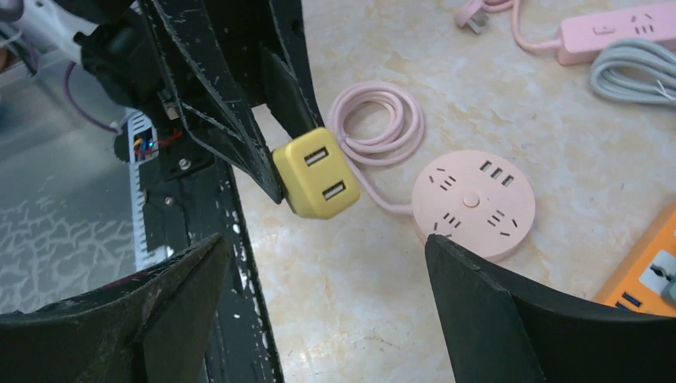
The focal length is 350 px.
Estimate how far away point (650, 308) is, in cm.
25.1
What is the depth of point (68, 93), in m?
0.555
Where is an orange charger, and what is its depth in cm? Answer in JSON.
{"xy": [634, 286], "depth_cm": 25.8}
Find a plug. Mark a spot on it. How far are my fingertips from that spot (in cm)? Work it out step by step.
Where the fingertips would meet: at (328, 241), depth ≈ 14.9 cm
Plug: at (317, 177), depth ≈ 15.8 cm
Ahead = object depth - fingertip depth = 15.8 - 14.9 = 0.9 cm
Right of the fingertips ≈ -0.5 cm
Down from the fingertips ≈ -2.8 cm
Total distance = √(ahead² + right² + down²) = √(0.9² + (-0.5)² + (-2.8)²) = 3.0 cm
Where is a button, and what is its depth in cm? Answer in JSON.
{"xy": [470, 199], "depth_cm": 31.6}
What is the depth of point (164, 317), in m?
0.092
